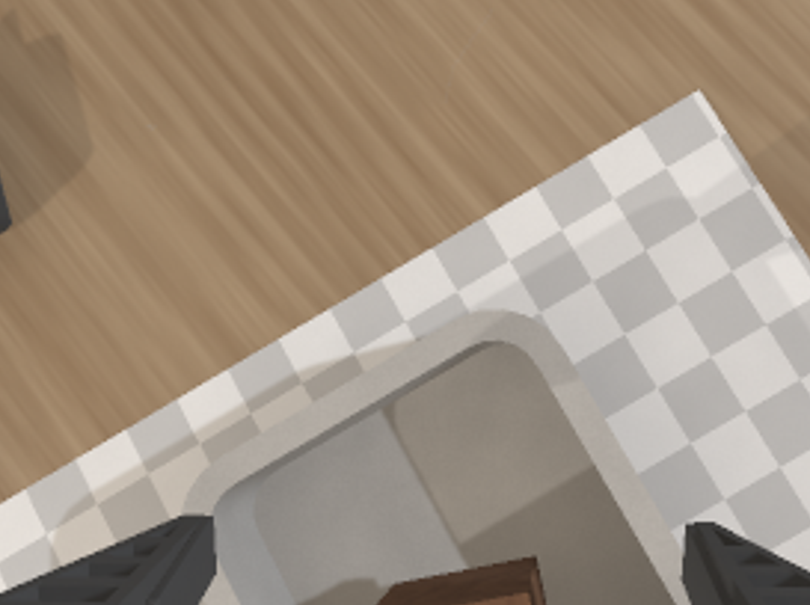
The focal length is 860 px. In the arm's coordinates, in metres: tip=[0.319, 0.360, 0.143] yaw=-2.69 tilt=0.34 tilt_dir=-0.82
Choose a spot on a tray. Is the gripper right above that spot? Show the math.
Tray: at (455, 511)
Going straight down, the gripper lands at: (481, 505)
Gap right in the image ≈ -0.006 m
Gap up in the image ≈ -0.001 m
Image right, in the arm's axes = (cos(yaw), sin(yaw)) = (cos(-2.69), sin(-2.69)) = (-0.900, -0.436)
Image up, in the arm's axes = (-sin(yaw), cos(yaw)) = (0.436, -0.900)
Move = gap right × image right + gap up × image up = -0.006 × (-0.900, -0.436) + (-0.001) × (0.436, -0.900) = (0.005, 0.004) m
Goal = tip + move = (0.319, 0.360) + (0.005, 0.004) = (0.324, 0.364) m
Length of the move = √(0.005² + 0.004²) = 0.006 m
Lined up (within 0.02 m)? 0.006 < 0.02, so yes
